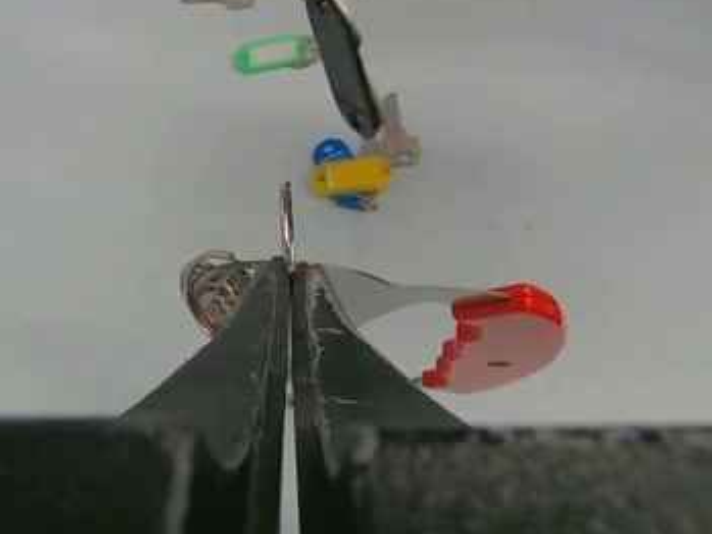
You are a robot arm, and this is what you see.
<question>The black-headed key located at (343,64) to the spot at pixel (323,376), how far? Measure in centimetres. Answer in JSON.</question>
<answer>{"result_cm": 15.4}</answer>
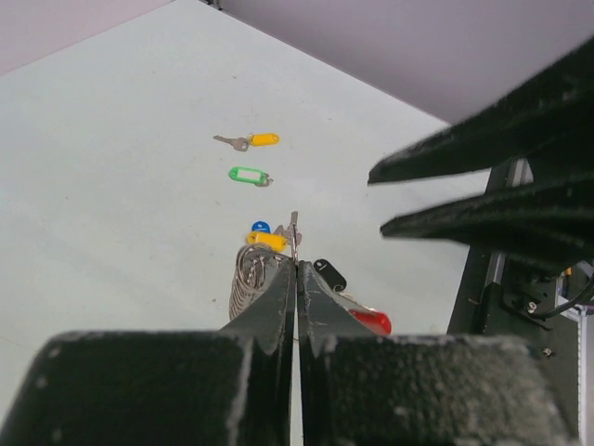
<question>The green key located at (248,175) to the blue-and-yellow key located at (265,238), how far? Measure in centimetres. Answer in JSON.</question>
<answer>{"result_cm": 10.6}</answer>
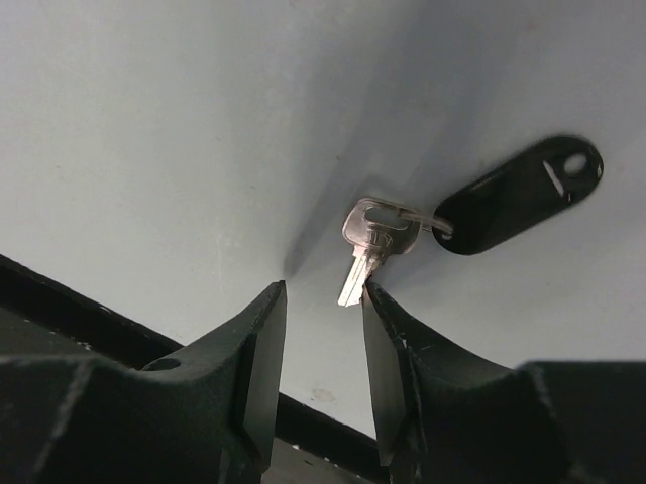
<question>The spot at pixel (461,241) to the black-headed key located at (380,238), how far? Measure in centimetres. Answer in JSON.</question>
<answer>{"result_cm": 2.6}</answer>
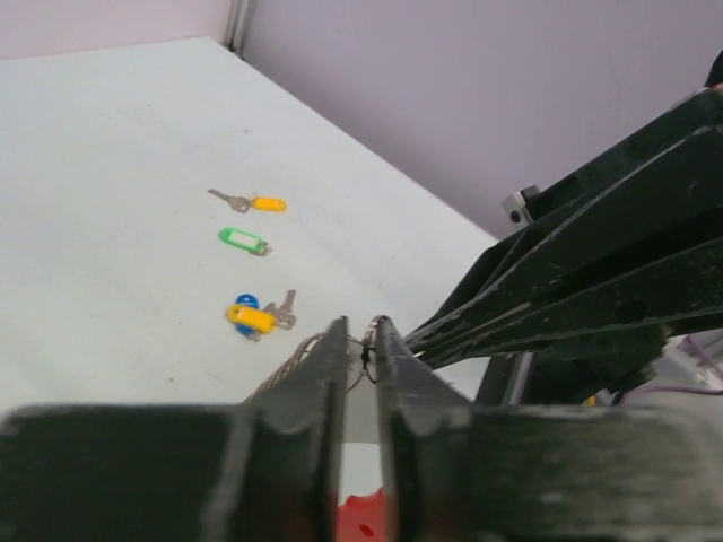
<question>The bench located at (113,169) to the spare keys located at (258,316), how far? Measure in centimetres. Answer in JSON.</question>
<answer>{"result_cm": 24.9}</answer>
